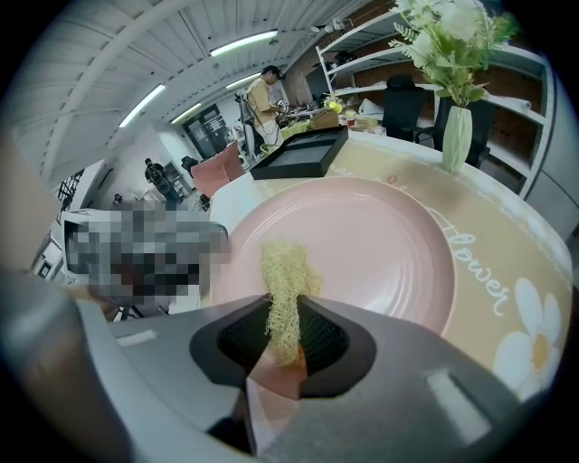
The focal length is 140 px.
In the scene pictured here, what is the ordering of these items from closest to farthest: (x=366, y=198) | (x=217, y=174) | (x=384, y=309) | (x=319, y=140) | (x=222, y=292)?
(x=384, y=309), (x=222, y=292), (x=366, y=198), (x=319, y=140), (x=217, y=174)

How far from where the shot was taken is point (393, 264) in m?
0.113

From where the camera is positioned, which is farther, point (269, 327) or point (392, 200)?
point (392, 200)

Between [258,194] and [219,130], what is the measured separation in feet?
18.174

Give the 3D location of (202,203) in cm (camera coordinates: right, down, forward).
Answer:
(-169.4, -49.2, 247.5)

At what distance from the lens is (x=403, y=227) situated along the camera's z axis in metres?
0.127

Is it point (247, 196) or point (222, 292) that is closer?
point (222, 292)

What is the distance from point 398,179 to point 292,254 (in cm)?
23.5

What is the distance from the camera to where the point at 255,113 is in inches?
53.17

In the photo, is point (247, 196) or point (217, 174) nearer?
point (247, 196)

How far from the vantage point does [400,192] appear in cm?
13.4

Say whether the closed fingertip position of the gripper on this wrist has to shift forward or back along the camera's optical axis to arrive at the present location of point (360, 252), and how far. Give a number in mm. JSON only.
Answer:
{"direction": "forward", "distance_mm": 31}

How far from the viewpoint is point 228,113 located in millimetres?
3700

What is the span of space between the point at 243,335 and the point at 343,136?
1.645 ft

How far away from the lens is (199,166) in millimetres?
1182

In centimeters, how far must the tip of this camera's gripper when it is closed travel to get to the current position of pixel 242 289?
6.7

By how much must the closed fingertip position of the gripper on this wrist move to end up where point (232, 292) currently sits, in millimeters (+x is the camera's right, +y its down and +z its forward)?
(-56, 24, 41)

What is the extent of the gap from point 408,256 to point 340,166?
0.245 m

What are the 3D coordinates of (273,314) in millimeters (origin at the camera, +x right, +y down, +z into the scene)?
(-10, 69, 97)

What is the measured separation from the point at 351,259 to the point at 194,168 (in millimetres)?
1584

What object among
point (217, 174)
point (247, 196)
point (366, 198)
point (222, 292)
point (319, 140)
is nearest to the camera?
point (222, 292)

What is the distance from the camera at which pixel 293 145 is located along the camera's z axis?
1.489ft

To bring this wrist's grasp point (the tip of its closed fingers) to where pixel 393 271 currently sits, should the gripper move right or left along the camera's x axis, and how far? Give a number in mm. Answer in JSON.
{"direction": "right", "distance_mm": 111}

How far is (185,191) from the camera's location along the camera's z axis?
372.7 cm

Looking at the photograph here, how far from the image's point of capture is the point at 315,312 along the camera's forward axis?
7.8cm

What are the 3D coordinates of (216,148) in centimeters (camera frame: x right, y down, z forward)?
(-258.1, -291.7, 432.8)

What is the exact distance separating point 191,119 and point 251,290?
6243 mm
